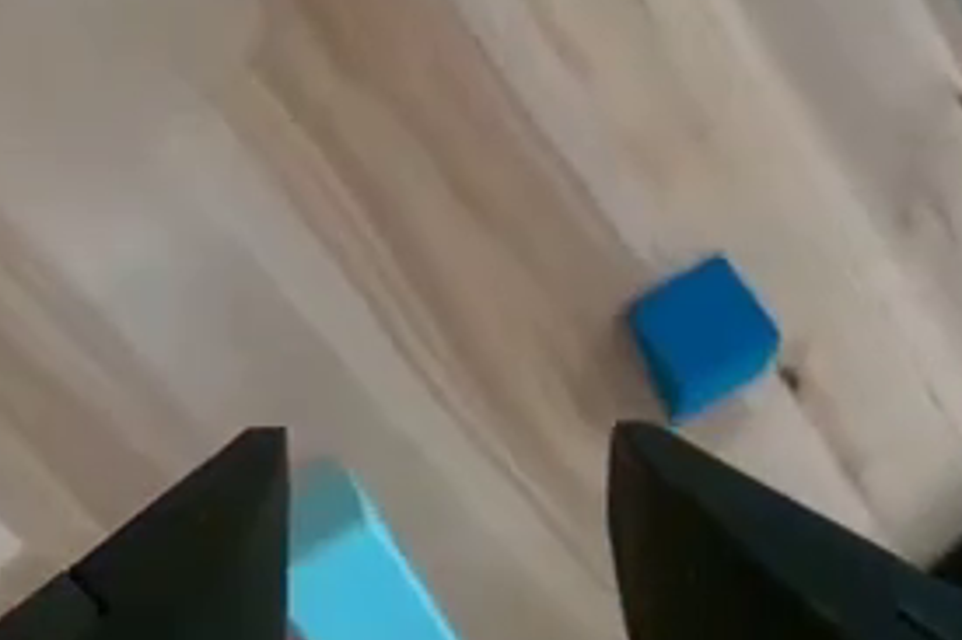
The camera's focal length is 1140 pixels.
**Question:** Would swinging the camera left bring the blue block seen at (704,330) closer to the middle of the image?
**Answer:** no

**Question:** As a diptych made by cutting this image in two, which panel shows the blue block seen at (704,330), left or right?
**Answer:** right

